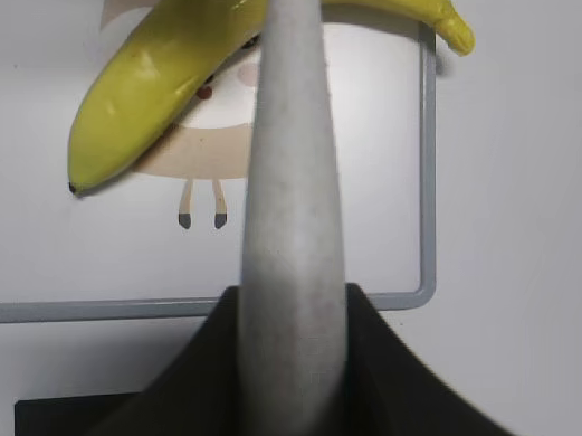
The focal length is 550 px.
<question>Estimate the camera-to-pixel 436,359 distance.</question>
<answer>264 mm</answer>
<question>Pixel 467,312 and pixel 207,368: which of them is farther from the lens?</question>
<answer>pixel 467,312</answer>
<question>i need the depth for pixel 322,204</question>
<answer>90 mm</answer>
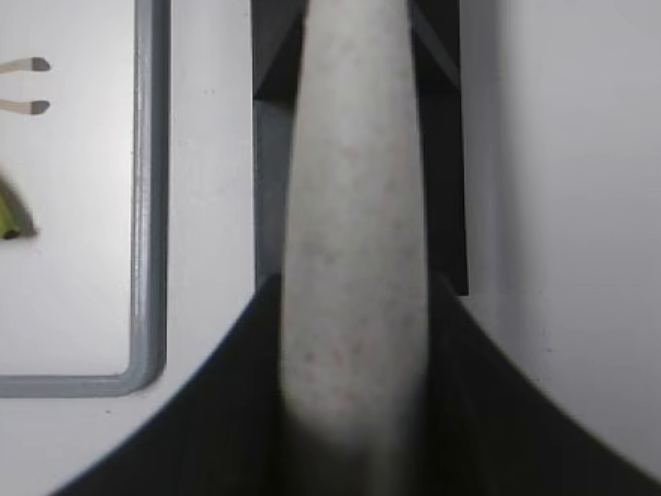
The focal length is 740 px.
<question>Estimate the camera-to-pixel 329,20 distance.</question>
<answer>93 mm</answer>
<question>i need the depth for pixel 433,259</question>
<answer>269 mm</answer>
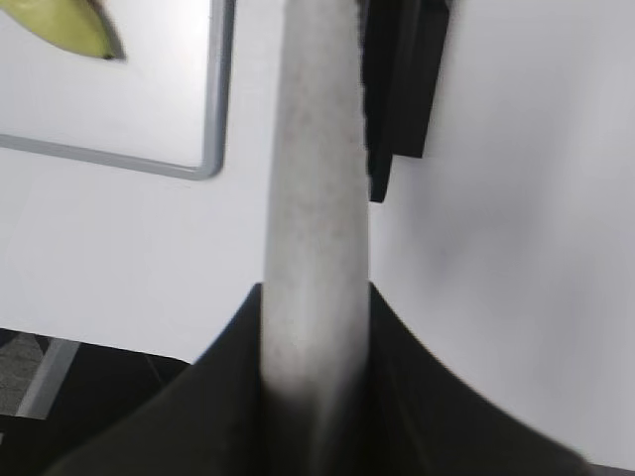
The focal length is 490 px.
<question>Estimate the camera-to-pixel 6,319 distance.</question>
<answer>324 mm</answer>
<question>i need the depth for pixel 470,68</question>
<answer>253 mm</answer>
